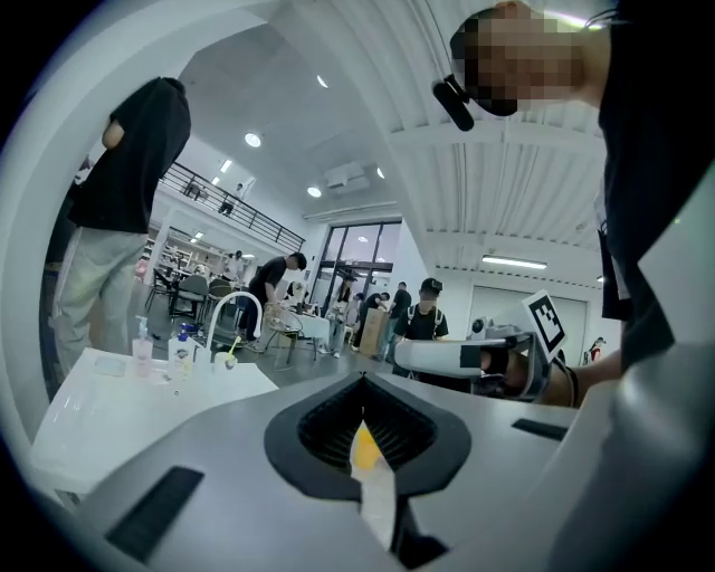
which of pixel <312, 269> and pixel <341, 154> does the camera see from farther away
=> Pixel <312, 269>.
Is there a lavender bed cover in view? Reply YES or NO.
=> NO.
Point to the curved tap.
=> <216, 312>
